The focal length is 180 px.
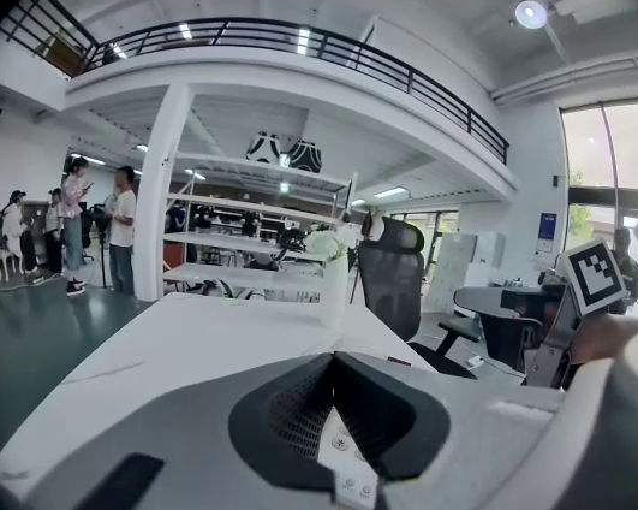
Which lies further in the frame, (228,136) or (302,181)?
(228,136)

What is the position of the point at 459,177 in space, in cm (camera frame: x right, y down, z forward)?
(265.1, -151.4, 276.1)

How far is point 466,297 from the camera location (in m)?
0.178

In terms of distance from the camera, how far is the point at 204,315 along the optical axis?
440mm

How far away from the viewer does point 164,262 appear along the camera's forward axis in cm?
171.3

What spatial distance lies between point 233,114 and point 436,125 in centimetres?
290.0

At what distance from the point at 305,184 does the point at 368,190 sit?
265.4 centimetres

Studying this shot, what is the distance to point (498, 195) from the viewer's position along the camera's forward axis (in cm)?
229.4

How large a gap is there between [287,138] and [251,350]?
137.85 inches

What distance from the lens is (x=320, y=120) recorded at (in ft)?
7.339

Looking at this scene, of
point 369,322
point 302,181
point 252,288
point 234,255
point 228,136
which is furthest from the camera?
point 234,255

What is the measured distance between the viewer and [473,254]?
9.309 feet

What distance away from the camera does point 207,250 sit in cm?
287.9

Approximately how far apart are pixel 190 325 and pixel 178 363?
0.474 ft

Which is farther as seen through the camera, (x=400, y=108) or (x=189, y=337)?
(x=400, y=108)

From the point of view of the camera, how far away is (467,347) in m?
1.695

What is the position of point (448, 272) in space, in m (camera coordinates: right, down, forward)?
(2.774, 0.365, 3.344)

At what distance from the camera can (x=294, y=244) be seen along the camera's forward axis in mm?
1897

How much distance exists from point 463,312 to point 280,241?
352.7 cm

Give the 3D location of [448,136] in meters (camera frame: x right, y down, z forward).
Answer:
(1.679, -1.591, 1.823)

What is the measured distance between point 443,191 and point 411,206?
1.070m

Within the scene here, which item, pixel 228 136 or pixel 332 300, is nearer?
pixel 332 300

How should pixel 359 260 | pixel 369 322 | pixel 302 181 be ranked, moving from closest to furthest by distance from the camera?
pixel 369 322, pixel 359 260, pixel 302 181
